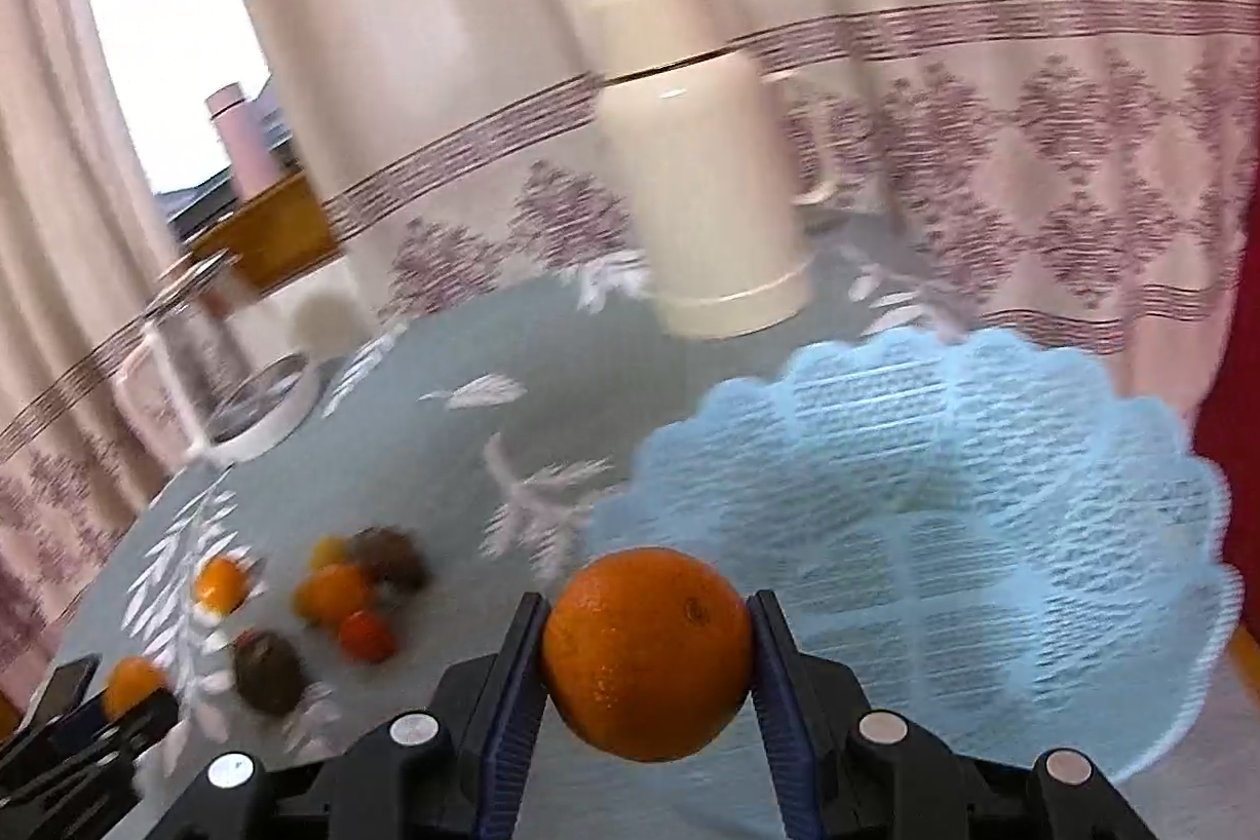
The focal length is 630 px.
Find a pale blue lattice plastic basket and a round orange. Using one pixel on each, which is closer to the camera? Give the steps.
Pale blue lattice plastic basket: pixel (999, 537), depth ≈ 22.0 cm
Round orange: pixel (645, 648), depth ≈ 10.0 cm
Comparison: 10.0 < 22.0
Answer: round orange
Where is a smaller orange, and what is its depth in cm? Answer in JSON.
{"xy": [131, 680], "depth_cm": 19.8}
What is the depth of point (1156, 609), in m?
0.14
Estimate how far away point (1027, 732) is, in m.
0.15
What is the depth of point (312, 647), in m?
0.30
